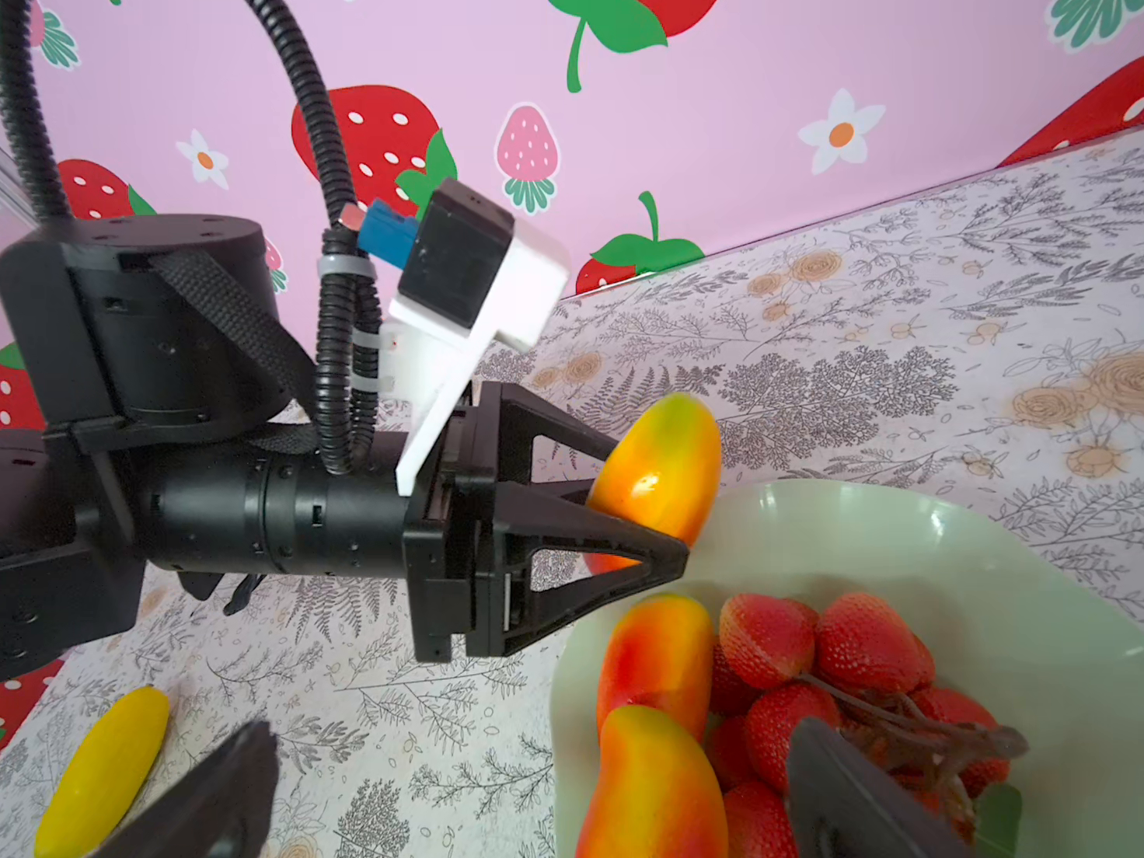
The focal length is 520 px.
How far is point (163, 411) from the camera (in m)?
0.160
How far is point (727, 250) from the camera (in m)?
0.550
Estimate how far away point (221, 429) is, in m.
0.167
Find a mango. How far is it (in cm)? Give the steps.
Location: (652, 843)
Opposite edges: (585, 819), (725, 819)
Size in pixels = 725 - 585 = 140 px
Physical size: about 4.8 cm
Distance from the camera = focal length * physical size / size in pixels = 520 * 4.8 / 140 = 17.8 cm
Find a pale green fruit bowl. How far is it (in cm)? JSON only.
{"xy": [1134, 846], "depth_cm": 16.1}
